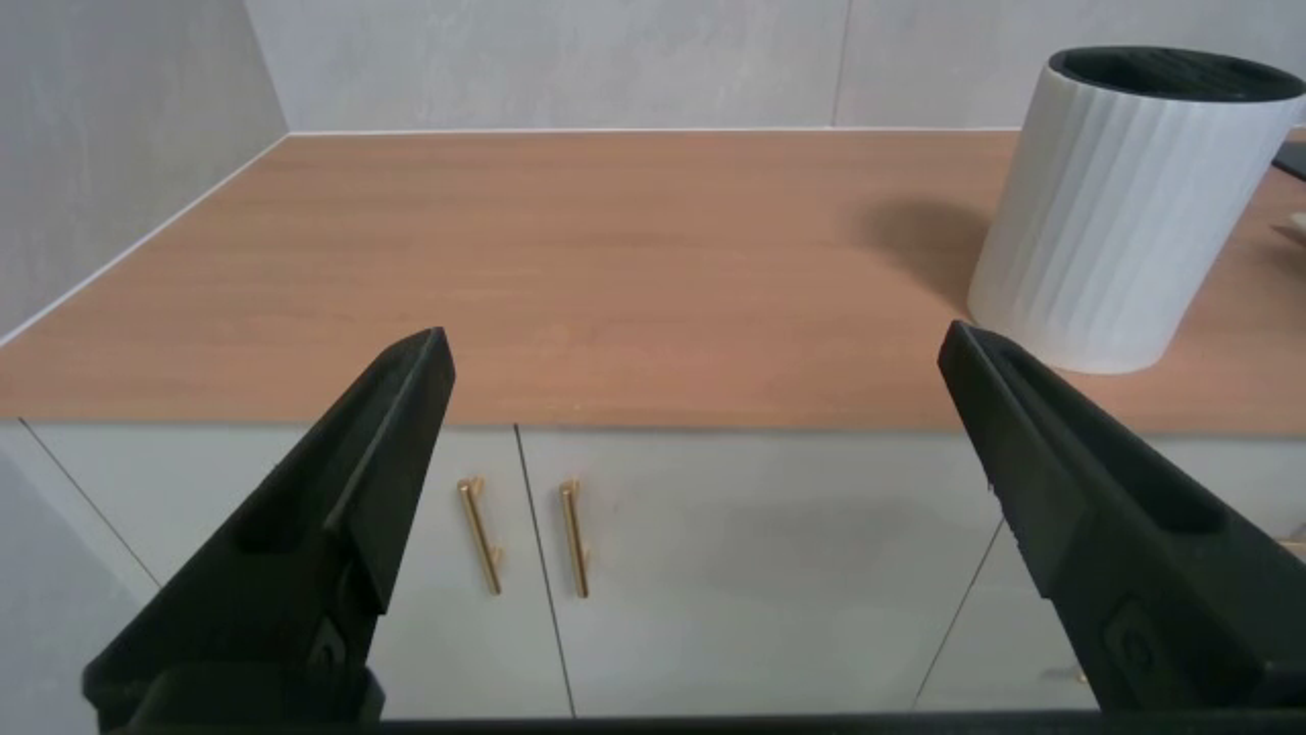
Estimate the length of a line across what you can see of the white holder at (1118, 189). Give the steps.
Actual span ≈ 14.9 cm
Edges: (1021, 134), (1221, 248)
Span in the image = sqrt((1221 - 1021)^2 + (248 - 134)^2) = 230 px
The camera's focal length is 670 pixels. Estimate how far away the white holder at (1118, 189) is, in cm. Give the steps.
Depth = focal length * actual span / span in the image = 670 * 14.9 / 230 = 43.4 cm
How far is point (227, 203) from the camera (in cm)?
77.7
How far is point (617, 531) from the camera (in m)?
0.571
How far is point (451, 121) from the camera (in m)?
0.959
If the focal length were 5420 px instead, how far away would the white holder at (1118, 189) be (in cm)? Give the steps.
Depth = focal length * actual span / span in the image = 5420 * 14.9 / 230 = 351.1 cm
